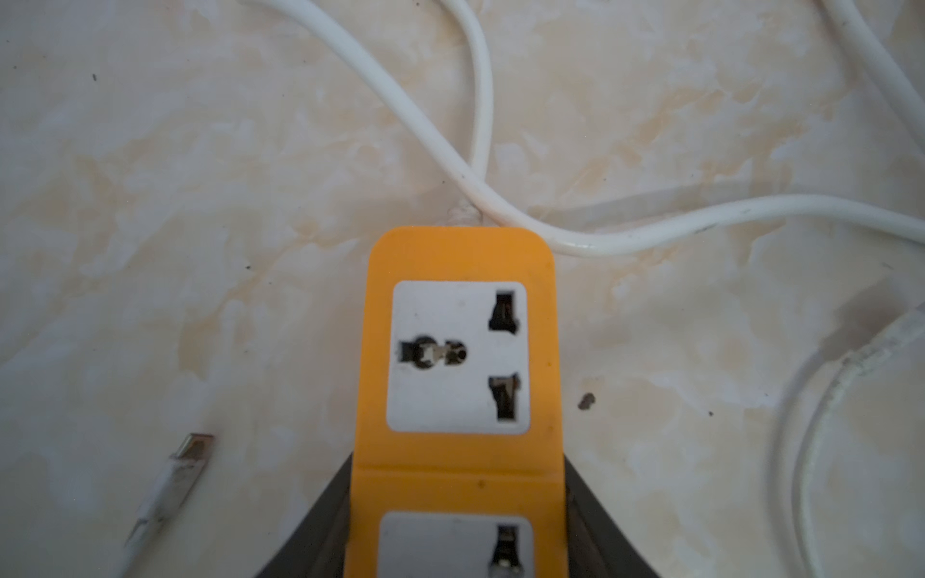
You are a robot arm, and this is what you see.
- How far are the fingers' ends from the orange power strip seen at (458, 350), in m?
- roughly 0.043 m
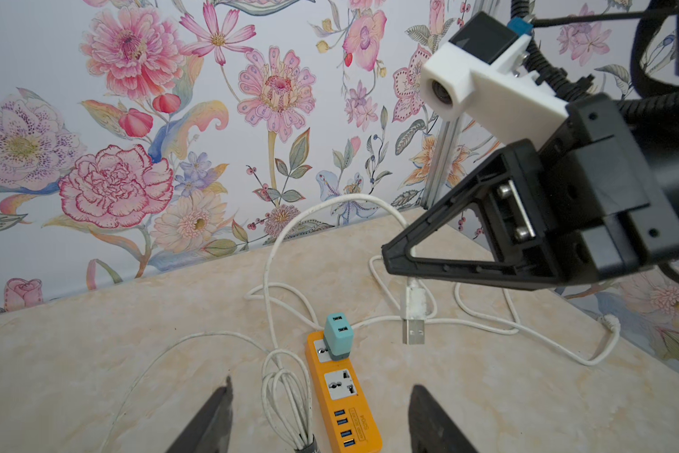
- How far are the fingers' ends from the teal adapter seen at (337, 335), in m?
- roughly 0.298 m
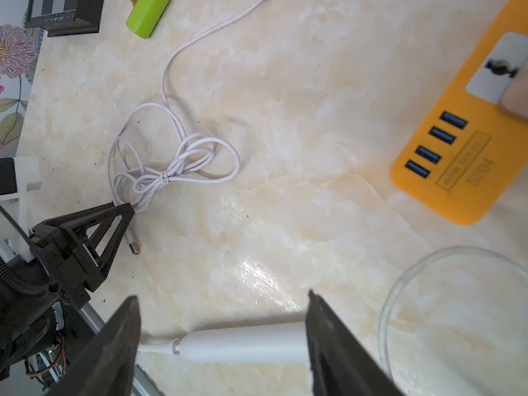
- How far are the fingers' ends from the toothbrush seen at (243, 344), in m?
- roughly 0.165 m
